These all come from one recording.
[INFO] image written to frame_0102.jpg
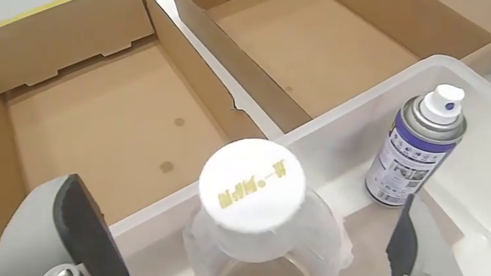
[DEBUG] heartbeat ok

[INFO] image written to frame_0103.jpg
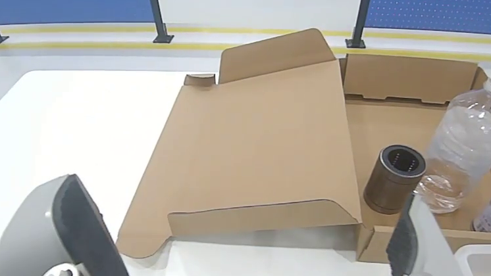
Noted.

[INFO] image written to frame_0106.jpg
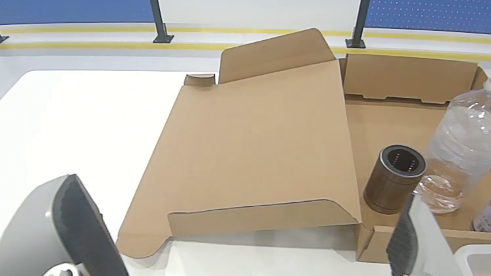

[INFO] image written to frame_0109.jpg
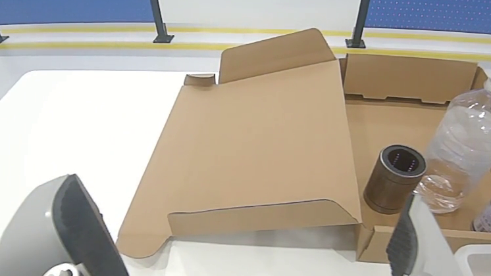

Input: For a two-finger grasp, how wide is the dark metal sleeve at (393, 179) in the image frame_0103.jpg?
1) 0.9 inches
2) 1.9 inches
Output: 2
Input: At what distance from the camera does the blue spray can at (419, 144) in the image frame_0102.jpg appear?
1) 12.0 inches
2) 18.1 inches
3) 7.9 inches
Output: 3
